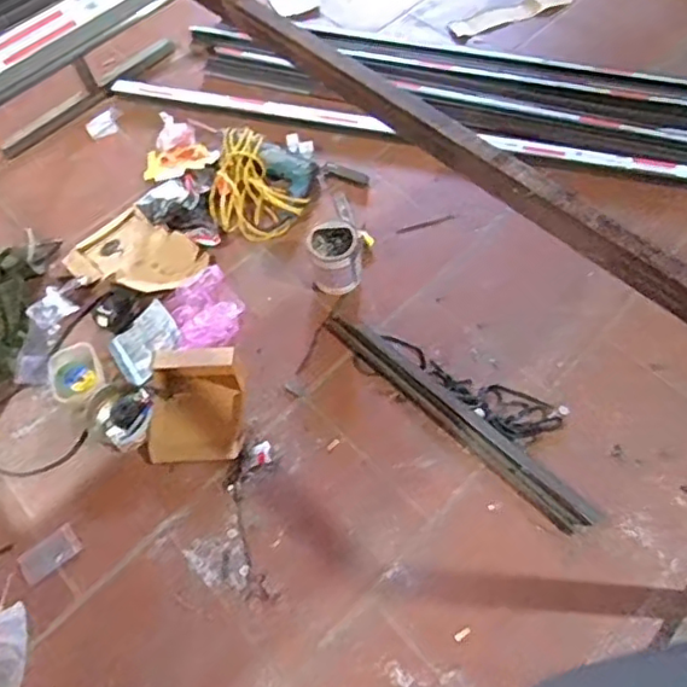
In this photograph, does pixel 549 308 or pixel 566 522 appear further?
pixel 549 308

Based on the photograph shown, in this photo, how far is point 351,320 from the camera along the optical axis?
169.8 cm

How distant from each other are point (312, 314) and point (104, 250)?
62.0 cm

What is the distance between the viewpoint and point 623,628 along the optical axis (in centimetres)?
133.6

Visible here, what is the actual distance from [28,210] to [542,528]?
1562 millimetres

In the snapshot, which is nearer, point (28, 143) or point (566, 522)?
point (566, 522)

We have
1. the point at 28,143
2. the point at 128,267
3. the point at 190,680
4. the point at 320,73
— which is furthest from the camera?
the point at 28,143

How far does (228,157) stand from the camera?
6.274ft

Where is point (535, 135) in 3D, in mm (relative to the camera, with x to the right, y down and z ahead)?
(580, -627, 1989)

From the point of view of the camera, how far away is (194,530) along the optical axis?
1513 millimetres

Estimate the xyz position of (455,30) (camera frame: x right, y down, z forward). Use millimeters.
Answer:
(365, -1018, 2113)

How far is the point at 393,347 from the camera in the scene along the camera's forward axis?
5.420ft

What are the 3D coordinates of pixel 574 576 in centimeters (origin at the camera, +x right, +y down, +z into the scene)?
(46.1, 45.8, 141.9)

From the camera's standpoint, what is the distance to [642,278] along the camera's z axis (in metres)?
0.777

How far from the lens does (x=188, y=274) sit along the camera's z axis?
1.769 meters

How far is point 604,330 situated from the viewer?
5.400ft

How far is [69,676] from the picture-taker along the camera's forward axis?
139.2 centimetres

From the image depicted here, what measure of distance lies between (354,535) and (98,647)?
52.4 centimetres

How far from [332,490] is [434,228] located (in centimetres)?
73.2

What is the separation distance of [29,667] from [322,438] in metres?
0.693

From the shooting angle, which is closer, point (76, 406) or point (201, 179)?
point (76, 406)

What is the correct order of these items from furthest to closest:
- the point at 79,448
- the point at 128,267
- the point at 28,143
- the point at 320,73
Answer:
1. the point at 28,143
2. the point at 128,267
3. the point at 79,448
4. the point at 320,73

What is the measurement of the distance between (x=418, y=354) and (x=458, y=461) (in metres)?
0.265
